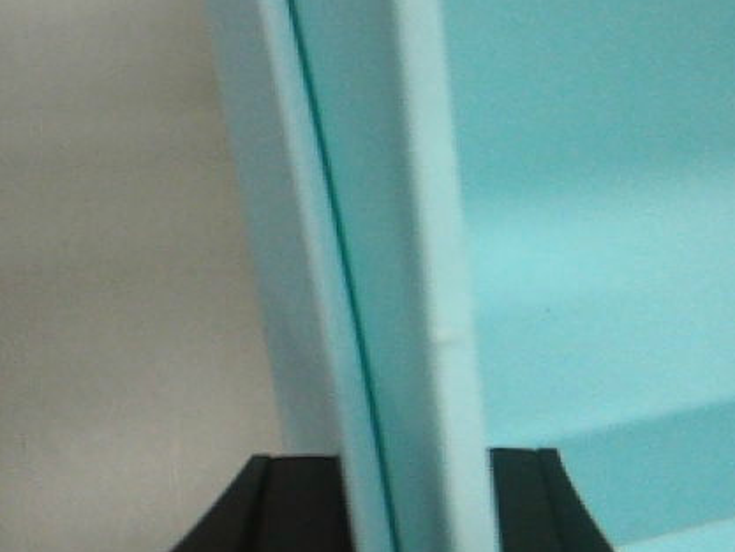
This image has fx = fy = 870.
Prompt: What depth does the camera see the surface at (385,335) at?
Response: 0.09 m.

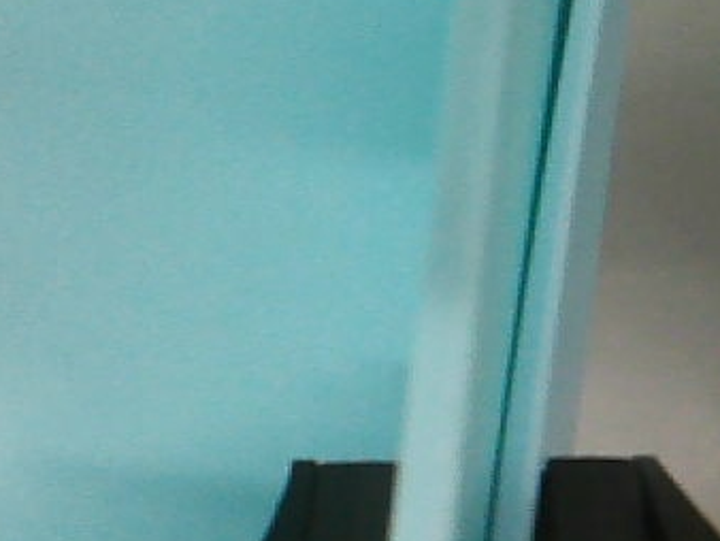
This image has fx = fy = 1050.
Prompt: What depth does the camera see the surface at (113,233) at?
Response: 0.23 m.

